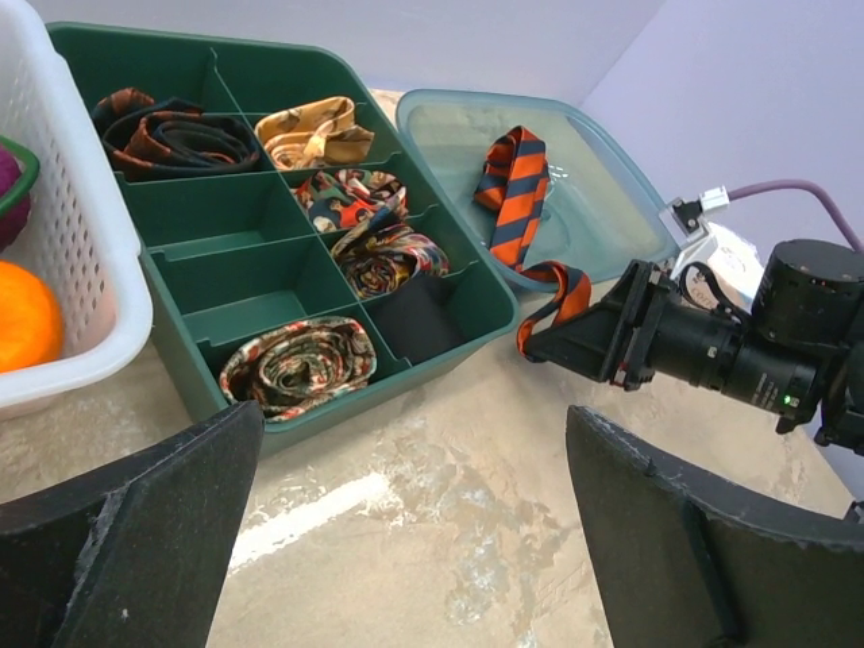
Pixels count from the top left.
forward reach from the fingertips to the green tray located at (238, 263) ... 18.5 centimeters.
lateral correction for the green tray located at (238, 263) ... Left: 12.5 centimeters.
